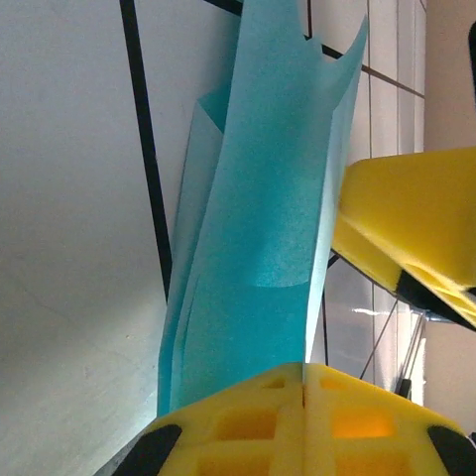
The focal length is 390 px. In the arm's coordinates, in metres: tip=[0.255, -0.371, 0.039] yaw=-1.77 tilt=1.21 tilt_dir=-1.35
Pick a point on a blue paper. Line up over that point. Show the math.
Blue paper: pixel (262, 183)
Spot straight below the gripper: (217, 368)
Error right in the image ≈ 0.018 m
Error up in the image ≈ 0.048 m
Image right, in the arm's axes = (cos(yaw), sin(yaw)) = (cos(-1.77), sin(-1.77)) = (-0.198, -0.980)
Image up, in the arm's axes = (-sin(yaw), cos(yaw)) = (0.980, -0.198)
Move = error right · image right + error up · image up = 0.018 · (-0.198, -0.980) + 0.048 · (0.980, -0.198) = (0.043, -0.027) m
New position = tip + move = (0.255, -0.371) + (0.043, -0.027) = (0.298, -0.398) m
Length of the move = √(0.043² + (-0.027)²) = 0.051 m
Lined up already (within 0.02 m)? 0.051 ≥ 0.02, so no
